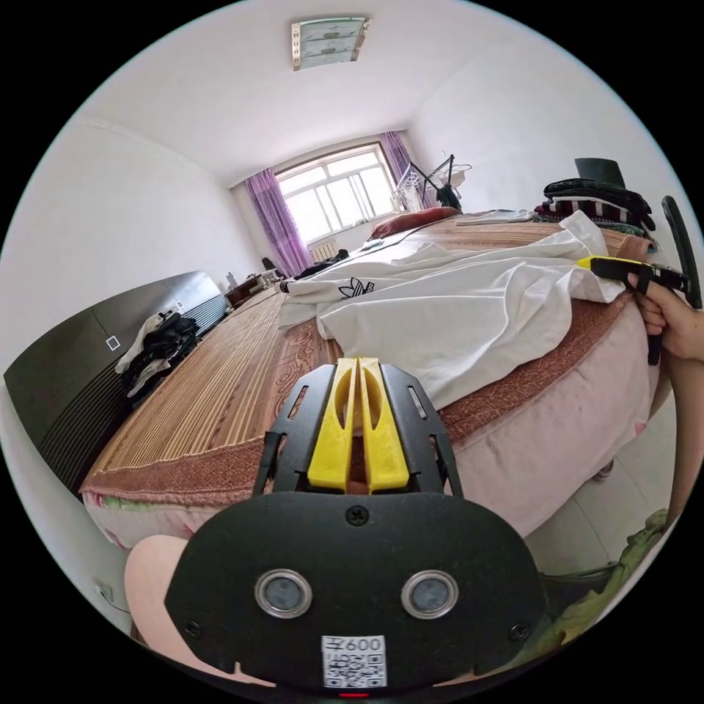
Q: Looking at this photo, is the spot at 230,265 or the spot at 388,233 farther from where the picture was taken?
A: The spot at 230,265
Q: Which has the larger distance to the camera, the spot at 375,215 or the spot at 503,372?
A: The spot at 375,215
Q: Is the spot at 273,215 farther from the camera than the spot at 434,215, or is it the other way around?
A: The spot at 273,215
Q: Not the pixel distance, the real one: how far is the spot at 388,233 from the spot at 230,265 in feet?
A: 8.0 ft
